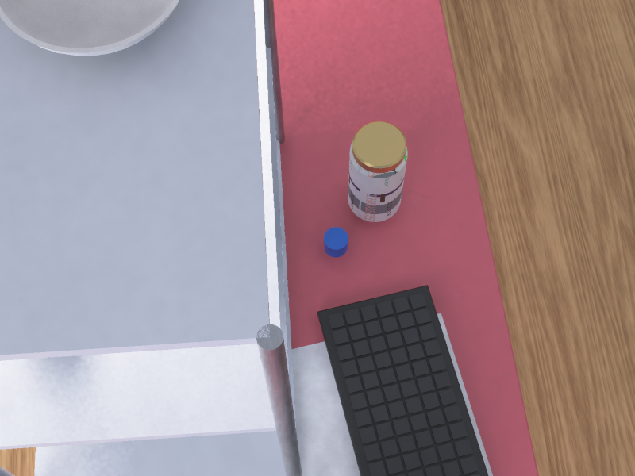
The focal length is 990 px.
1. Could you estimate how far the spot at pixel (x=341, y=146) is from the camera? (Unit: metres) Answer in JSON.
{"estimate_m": 1.219}
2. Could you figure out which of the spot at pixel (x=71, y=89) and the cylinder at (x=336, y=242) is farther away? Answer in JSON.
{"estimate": "cylinder at (x=336, y=242)"}
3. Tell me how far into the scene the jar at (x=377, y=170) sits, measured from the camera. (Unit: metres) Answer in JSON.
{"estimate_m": 1.057}
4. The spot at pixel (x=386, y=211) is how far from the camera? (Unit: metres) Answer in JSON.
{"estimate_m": 1.150}
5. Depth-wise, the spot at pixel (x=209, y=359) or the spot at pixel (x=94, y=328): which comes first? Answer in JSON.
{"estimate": "spot at pixel (x=94, y=328)"}
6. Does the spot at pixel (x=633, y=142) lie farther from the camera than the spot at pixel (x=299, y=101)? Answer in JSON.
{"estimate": true}
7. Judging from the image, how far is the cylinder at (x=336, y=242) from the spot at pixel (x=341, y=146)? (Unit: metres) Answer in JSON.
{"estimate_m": 0.141}
